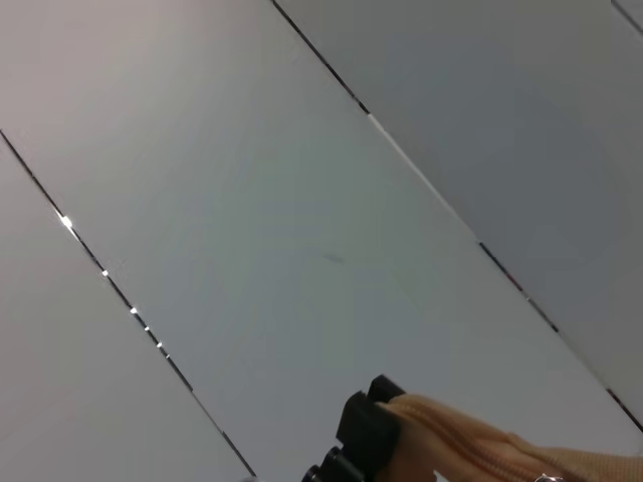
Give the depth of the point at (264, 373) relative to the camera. 0.773 meters
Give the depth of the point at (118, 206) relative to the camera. 0.823 meters
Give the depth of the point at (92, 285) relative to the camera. 0.790 meters
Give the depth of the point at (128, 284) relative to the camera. 0.794 meters
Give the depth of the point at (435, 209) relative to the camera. 0.854 meters
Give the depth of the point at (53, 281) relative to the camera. 0.788 meters
